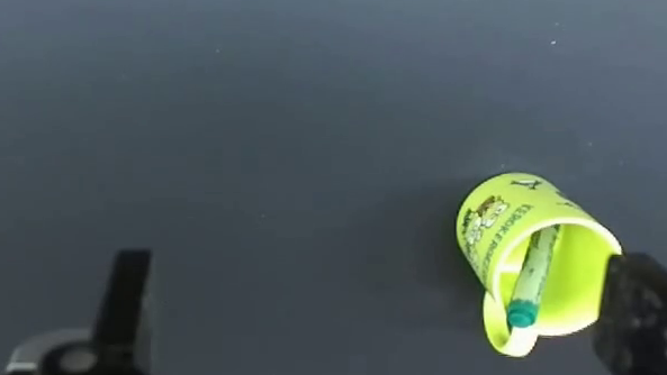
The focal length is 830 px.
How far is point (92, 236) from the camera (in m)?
0.633
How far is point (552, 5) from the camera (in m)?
0.581
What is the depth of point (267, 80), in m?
0.595
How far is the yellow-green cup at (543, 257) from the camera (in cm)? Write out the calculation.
Physical size ≈ 12.0 cm
Endpoints: (517, 173), (567, 334)
Size in the image = √((567 - 517)² + (334 - 173)²) = 169 px
Depth = focal length · physical size / size in the image = 830 · 12.0 / 169 = 58.9 cm
